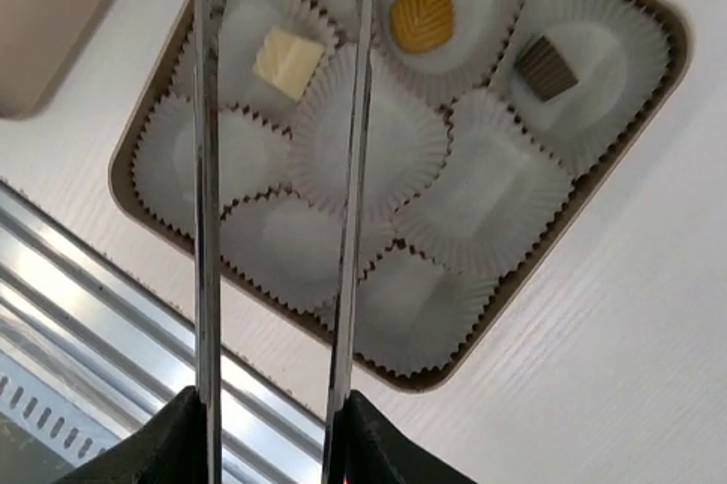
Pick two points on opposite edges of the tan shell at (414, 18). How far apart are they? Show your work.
Physical span ≈ 2.7 cm
Endpoints: (390, 18), (453, 18)
Apparent span = 453 - 390 = 63 px
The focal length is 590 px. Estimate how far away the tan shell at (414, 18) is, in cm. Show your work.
Depth = focal length * physical span / apparent span = 590 * 2.7 / 63 = 25.3 cm
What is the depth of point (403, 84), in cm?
25.8
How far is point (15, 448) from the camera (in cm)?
38.6
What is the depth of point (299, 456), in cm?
35.2
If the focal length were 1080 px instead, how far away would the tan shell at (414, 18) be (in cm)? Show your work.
Depth = focal length * physical span / apparent span = 1080 * 2.7 / 63 = 46.3 cm
